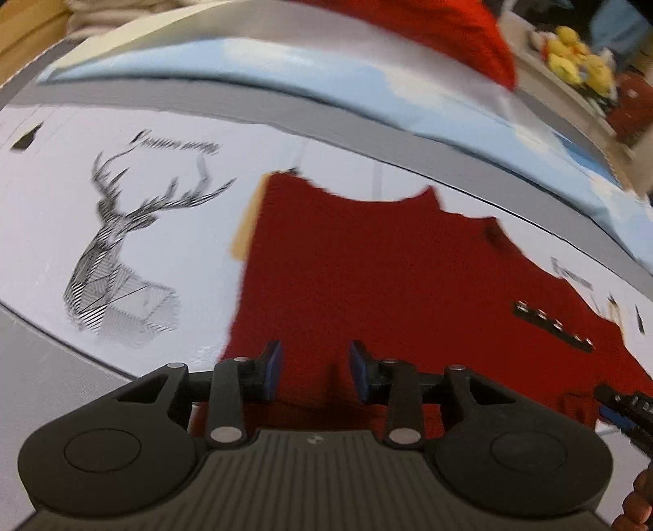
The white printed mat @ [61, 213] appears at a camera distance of 240 millimetres.
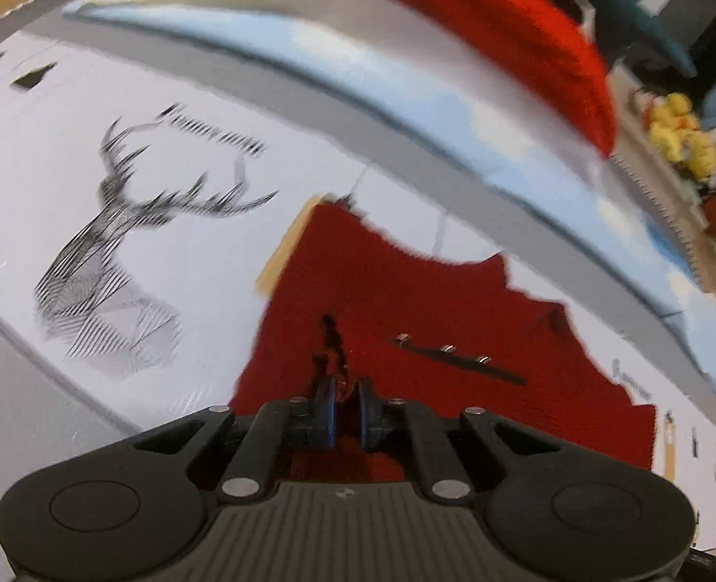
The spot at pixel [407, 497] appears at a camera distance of 58 millimetres.
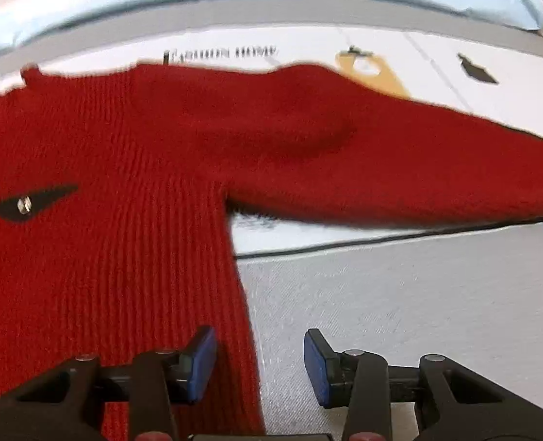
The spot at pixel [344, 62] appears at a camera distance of 363 millimetres.
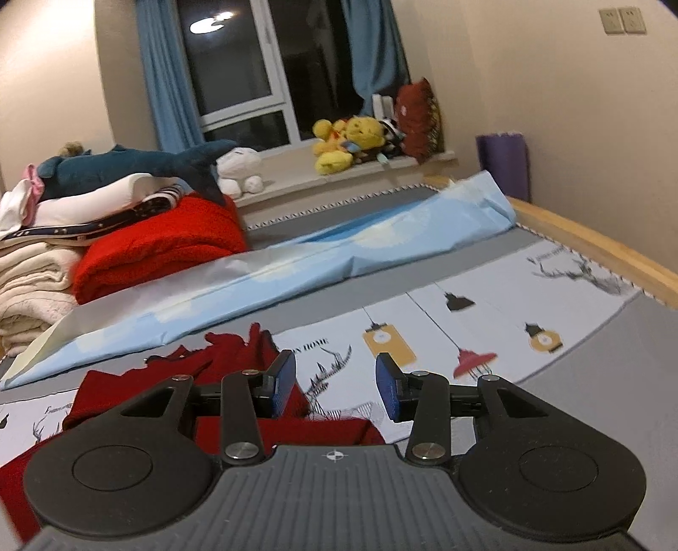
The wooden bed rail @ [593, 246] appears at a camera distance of 556 millimetres.
